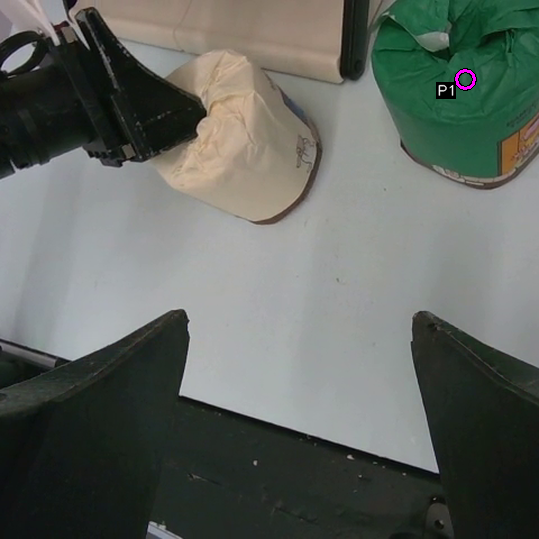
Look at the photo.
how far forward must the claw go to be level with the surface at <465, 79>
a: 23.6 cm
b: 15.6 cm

b

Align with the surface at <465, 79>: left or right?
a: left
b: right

b

